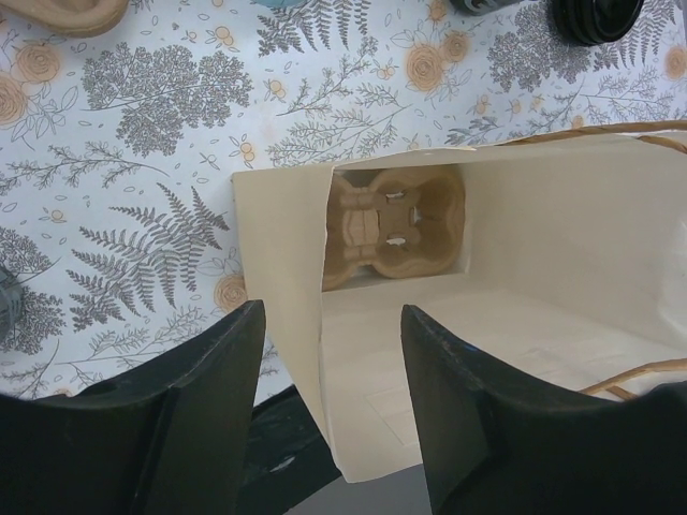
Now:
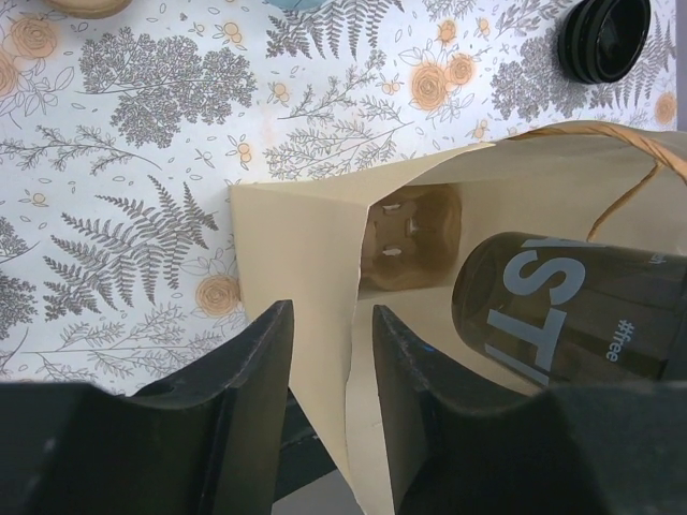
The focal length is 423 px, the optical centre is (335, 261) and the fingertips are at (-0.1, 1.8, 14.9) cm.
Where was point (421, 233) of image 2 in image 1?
[425, 222]
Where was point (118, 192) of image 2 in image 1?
[130, 202]
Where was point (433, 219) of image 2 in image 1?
[436, 208]
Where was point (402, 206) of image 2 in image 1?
[405, 195]
